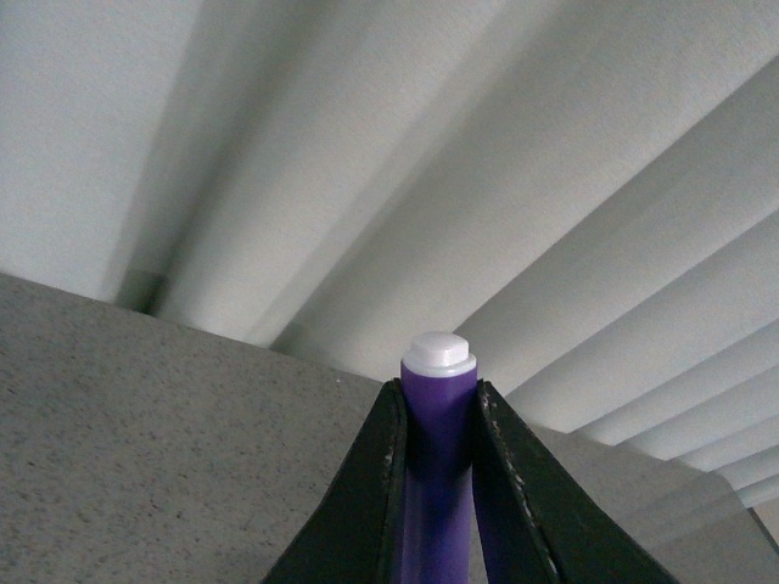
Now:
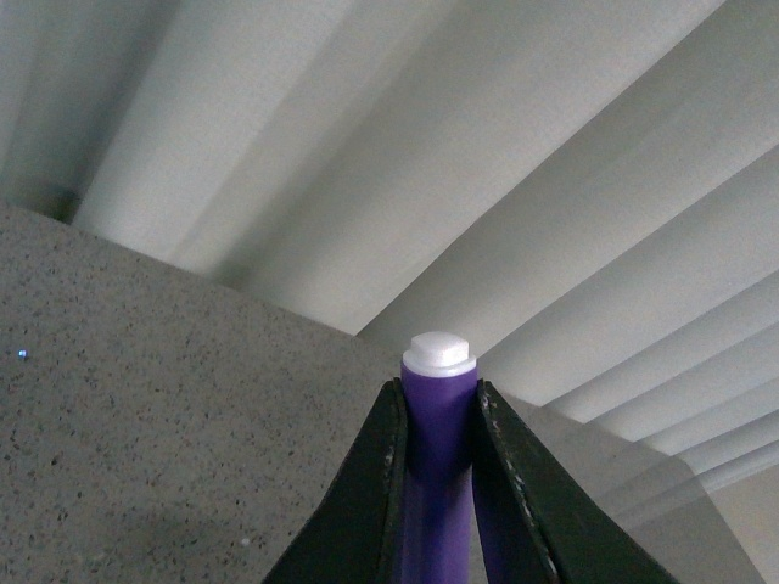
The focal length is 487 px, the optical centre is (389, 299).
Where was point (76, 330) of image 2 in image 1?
[182, 410]
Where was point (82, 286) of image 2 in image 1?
[183, 372]
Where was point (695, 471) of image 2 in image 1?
[734, 486]
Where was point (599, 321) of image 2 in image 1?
[617, 361]
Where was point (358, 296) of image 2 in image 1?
[396, 355]
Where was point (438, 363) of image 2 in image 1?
moved
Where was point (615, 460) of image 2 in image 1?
[645, 480]
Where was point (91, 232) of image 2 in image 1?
[185, 324]
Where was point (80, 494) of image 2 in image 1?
[197, 539]
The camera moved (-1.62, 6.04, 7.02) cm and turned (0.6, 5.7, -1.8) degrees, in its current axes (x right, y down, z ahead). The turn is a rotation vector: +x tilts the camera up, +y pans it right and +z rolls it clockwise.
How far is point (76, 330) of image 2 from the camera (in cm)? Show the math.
Match in image 1: (182, 410)
Lens distortion: small
With the camera's turn undone = (182, 410) rotated by (-0.6, -5.7, 1.8) degrees = (118, 413)
Shift in y = 413 - 330 = 83 px
Pixels from centre = 413 - 299 = 114 px
Depth = (focal length * move down - pixels from centre * move ahead) / shift = (487 * 6.04 - 114 * 7.02) / 83 = (2941.48 - 800.28) / 83 = 2141.2 / 83 = 25.8 cm
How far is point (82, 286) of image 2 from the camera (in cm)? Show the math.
Match in image 1: (183, 372)
Lens distortion: small
With the camera's turn undone = (183, 372) rotated by (-0.6, -5.7, 1.8) degrees = (120, 373)
Shift in y = 373 - 286 = 87 px
Pixels from centre = 373 - 299 = 74 px
Depth = (focal length * move down - pixels from centre * move ahead) / shift = (487 * 6.04 - 74 * 7.02) / 87 = (2941.48 - 519.48) / 87 = 2422 / 87 = 27.8 cm
